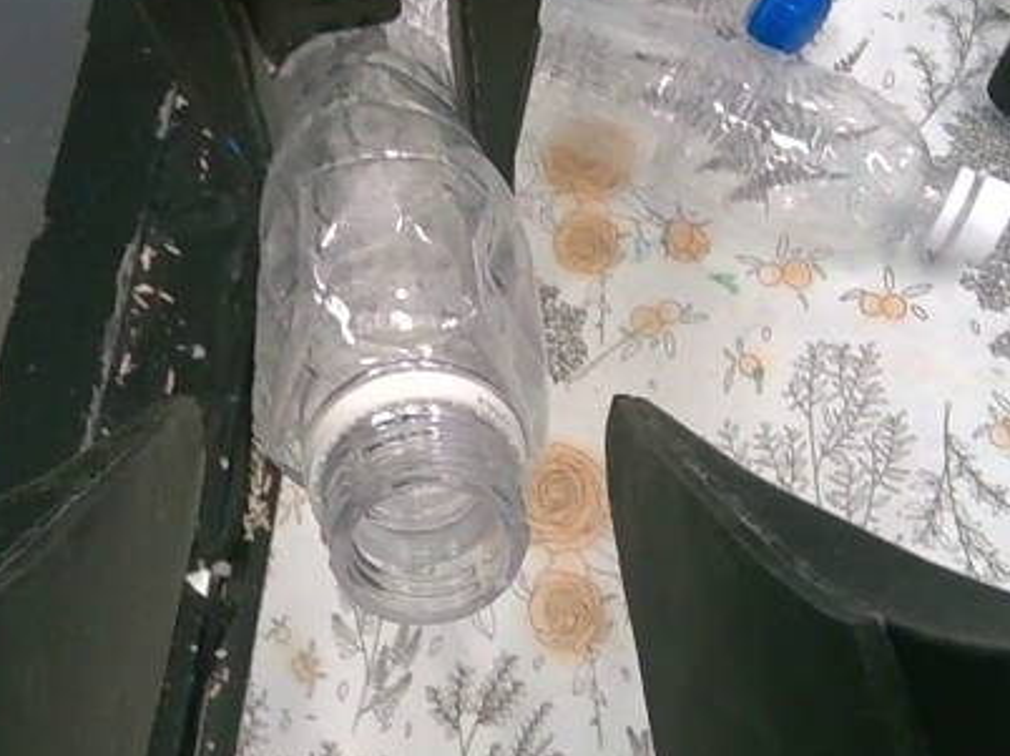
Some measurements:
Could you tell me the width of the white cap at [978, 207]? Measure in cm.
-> 2.1 centimeters
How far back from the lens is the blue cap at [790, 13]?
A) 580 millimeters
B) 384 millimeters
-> B
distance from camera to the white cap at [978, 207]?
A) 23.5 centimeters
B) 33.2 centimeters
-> B
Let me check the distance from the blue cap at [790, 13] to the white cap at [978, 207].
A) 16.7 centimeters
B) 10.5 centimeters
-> B
